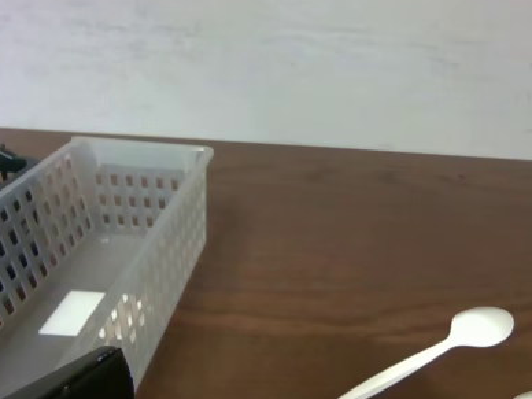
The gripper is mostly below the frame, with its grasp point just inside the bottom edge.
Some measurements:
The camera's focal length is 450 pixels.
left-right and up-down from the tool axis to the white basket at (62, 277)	Left 217 millimetres / down 118 millimetres
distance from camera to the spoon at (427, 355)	316 millimetres
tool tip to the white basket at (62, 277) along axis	230 millimetres
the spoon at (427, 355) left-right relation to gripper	Right
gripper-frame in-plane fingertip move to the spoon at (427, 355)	Right 67 millimetres / down 148 millimetres
